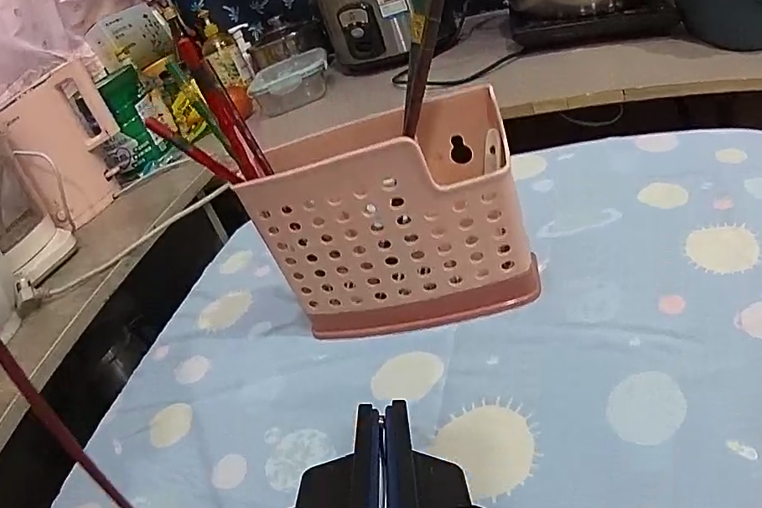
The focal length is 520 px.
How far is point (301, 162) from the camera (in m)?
0.387
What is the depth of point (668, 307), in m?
0.312
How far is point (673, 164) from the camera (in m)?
0.439
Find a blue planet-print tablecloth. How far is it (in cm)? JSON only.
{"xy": [756, 400], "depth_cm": 23.4}
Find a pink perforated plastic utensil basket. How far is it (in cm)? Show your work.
Pixel: (387, 241)
Opposite edges: (359, 120), (415, 328)
Size in pixels = sqrt((415 - 359)^2 + (328 - 120)^2) = 215 px
Real size: about 15.9 cm
Depth = focal length * real size / size in pixels = 520 * 15.9 / 215 = 38.5 cm
